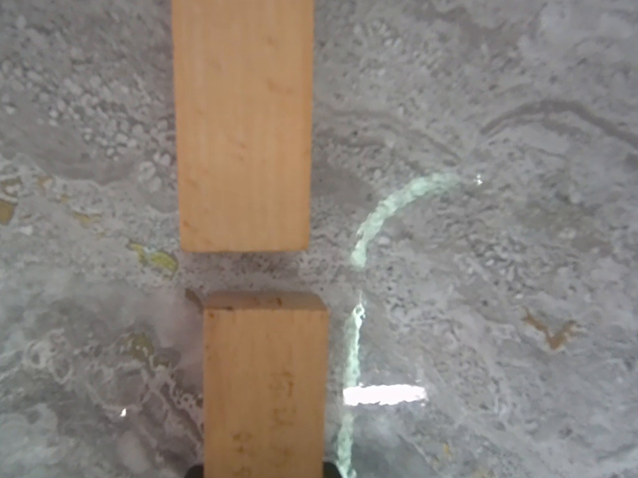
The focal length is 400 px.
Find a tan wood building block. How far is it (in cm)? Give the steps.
Position in the image: (265, 392)
Endpoints: (204, 454), (323, 454)
Span in the image = 323 - 204 = 119 px
Physical span: about 2.4 cm
Depth = focal length * physical span / span in the image = 400 * 2.4 / 119 = 8.1 cm
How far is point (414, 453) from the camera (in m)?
0.102
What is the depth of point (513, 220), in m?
0.093
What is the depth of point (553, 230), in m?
0.094
